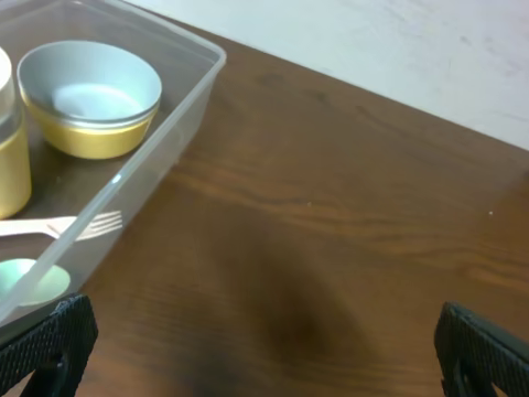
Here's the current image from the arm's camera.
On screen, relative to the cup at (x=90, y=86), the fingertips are lower.
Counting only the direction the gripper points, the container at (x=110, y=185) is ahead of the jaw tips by 117 mm.
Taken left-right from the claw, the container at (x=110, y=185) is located 87 mm to the left.
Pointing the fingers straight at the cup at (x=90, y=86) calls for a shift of 176 mm to the left and 23 mm up.
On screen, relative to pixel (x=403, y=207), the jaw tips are lower.
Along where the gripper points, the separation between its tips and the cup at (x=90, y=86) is 305 mm.
